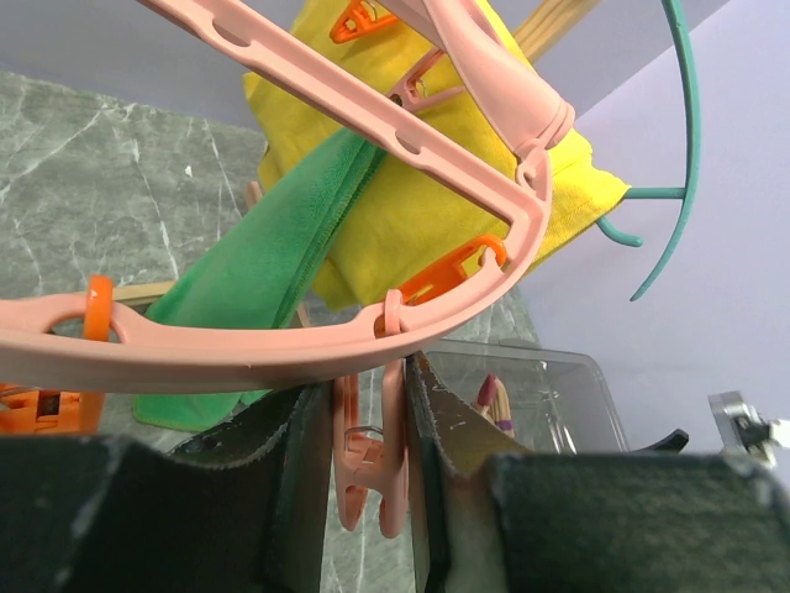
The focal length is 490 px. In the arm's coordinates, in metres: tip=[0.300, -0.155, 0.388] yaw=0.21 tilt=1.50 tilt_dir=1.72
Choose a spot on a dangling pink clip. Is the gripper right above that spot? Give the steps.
Dangling pink clip: at (377, 463)
Where the gripper would land: (374, 357)
Error right in the picture ≈ 0.002 m
Error up in the picture ≈ -0.032 m
Picture right, in the arm's axes = (cos(yaw), sin(yaw)) = (cos(0.21), sin(0.21)) = (0.978, 0.208)
Picture up, in the arm's axes = (-sin(yaw), cos(yaw)) = (-0.208, 0.978)
Move = error right × picture right + error up × picture up = 0.002 × (0.978, 0.208) + (-0.032) × (-0.208, 0.978) = (0.009, -0.031) m
Goal = tip + move = (0.300, -0.155) + (0.009, -0.031) = (0.309, -0.186) m
Length of the move = √(0.009² + (-0.031)²) = 0.032 m
Lined up (within 0.02 m)? 0.032 ≥ 0.02, so no
